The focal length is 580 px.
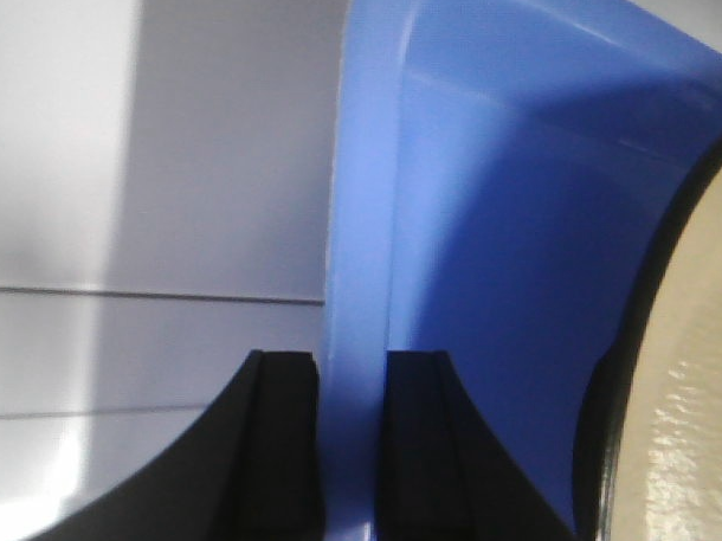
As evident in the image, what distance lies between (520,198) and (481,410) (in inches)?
2.74

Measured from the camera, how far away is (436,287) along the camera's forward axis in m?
0.183

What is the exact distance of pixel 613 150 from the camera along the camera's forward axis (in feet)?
0.658

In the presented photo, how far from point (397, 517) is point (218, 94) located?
0.575ft

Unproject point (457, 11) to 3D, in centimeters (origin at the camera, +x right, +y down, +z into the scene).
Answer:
(2.1, -5.7, 12.7)

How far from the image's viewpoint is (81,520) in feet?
0.202

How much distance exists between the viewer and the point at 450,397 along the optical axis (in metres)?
0.092

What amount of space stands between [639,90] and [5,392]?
0.211 metres

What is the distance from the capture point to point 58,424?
18.8 cm

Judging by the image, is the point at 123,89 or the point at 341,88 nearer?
the point at 341,88

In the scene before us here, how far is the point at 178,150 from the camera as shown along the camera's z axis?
0.666 feet

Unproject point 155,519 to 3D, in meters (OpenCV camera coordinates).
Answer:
(-0.021, 0.026, 0.062)

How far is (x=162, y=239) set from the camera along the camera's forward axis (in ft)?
0.667

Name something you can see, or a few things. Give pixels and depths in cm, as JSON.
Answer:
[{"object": "disk", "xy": [695, 377], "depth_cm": 16.3}, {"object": "blue tray", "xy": [483, 248], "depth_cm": 18.5}]

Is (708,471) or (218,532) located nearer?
(218,532)

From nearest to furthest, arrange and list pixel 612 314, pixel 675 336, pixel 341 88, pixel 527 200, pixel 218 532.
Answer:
pixel 218 532
pixel 341 88
pixel 675 336
pixel 527 200
pixel 612 314

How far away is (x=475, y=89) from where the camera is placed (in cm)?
17.5
